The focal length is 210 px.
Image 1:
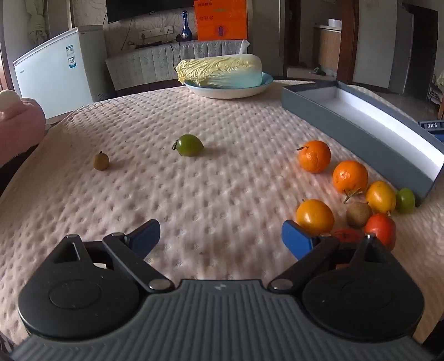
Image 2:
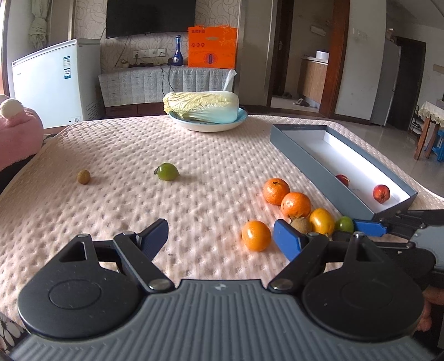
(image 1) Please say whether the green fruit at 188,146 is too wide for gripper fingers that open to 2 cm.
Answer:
yes
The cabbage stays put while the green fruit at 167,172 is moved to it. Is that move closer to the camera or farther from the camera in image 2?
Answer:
farther
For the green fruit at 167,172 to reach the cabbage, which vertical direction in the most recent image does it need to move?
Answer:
up
